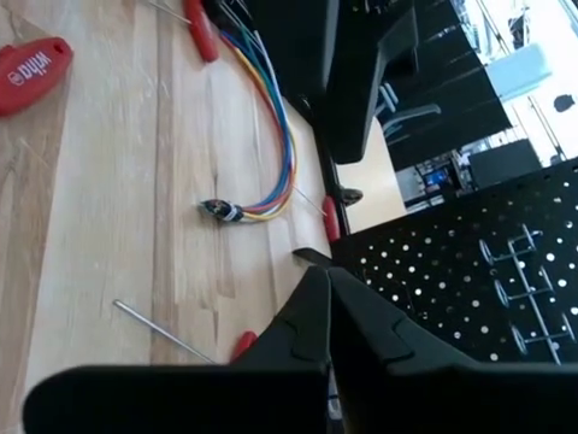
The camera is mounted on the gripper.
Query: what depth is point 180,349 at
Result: That's 250 mm.
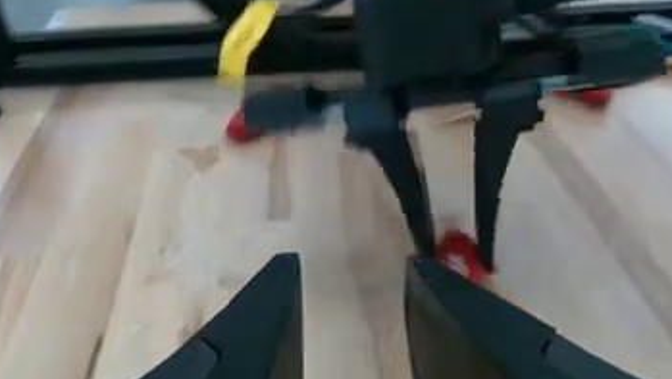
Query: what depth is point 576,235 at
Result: That's 334 mm.
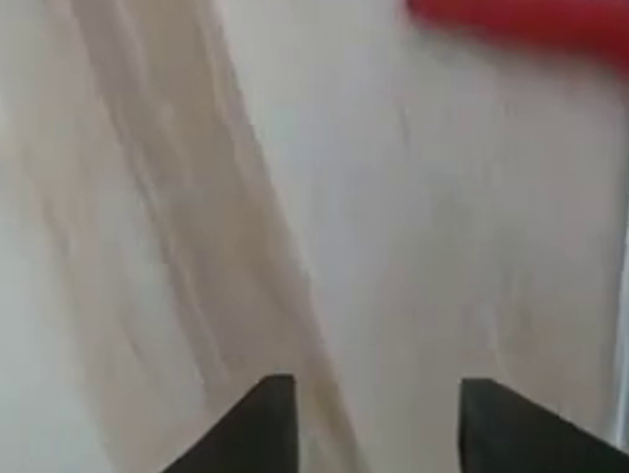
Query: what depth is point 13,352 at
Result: That's 148 mm.
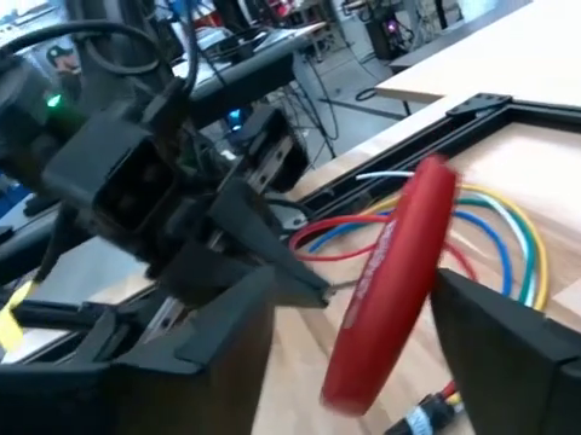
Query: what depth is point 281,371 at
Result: That's 302 mm.
